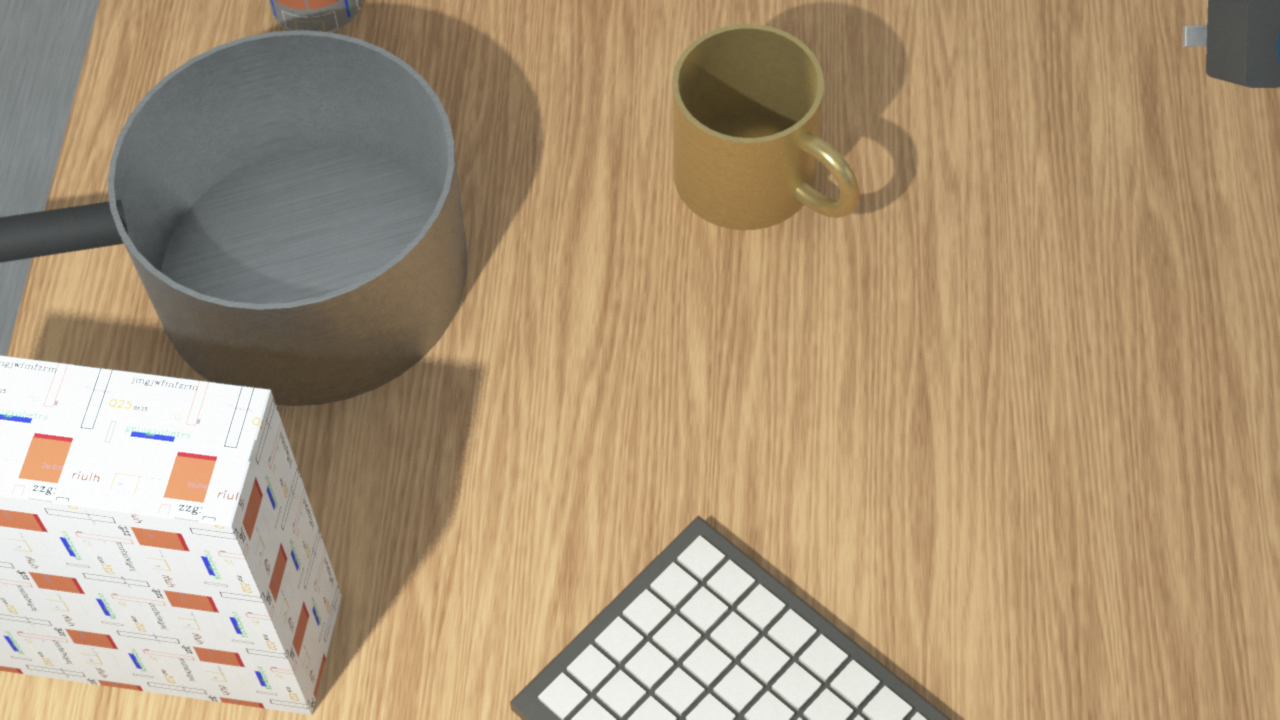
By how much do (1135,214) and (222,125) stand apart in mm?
488

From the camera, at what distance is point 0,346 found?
1.98m

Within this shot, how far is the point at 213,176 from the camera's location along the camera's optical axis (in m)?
1.10

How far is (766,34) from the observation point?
1.06 meters

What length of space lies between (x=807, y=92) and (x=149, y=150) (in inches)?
13.47

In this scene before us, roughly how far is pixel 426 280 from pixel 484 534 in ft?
0.42

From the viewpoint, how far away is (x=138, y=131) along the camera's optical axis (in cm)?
102.5

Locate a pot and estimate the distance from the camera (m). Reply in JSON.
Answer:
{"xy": [283, 215], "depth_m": 1.096}

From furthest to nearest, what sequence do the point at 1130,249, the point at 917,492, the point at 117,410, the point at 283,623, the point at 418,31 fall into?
the point at 418,31 → the point at 1130,249 → the point at 917,492 → the point at 283,623 → the point at 117,410

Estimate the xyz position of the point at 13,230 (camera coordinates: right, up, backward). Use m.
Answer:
(-0.299, 0.062, -0.973)

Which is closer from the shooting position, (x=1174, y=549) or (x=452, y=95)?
(x=1174, y=549)

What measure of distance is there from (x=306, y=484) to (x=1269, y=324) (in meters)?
0.50

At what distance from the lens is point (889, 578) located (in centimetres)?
98.2

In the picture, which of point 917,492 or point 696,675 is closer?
point 696,675

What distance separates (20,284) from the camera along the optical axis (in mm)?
2015

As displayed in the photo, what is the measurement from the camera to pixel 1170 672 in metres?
0.95

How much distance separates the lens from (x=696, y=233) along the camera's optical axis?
42.89 inches

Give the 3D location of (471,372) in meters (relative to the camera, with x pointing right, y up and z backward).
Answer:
(-0.086, -0.006, -1.047)
